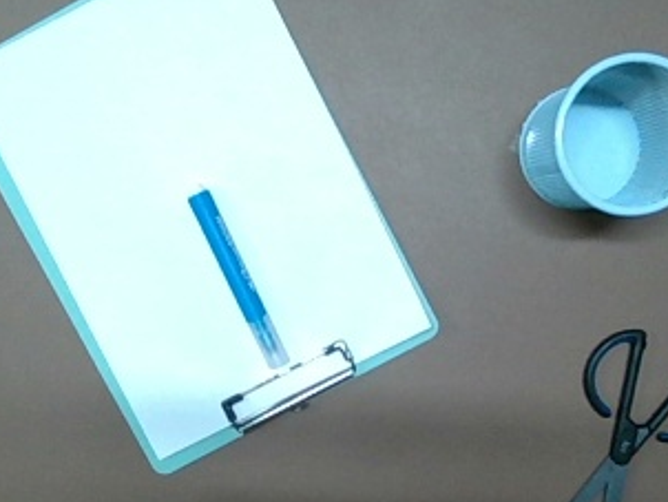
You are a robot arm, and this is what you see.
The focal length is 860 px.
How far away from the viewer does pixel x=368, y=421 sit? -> 58.4 centimeters
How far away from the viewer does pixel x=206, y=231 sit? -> 57.0 centimeters
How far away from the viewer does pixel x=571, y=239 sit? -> 58.5 centimeters
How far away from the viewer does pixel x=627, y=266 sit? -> 58.5 centimeters
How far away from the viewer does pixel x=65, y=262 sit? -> 58.1 centimeters
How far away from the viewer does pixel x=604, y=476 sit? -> 58.4 centimeters
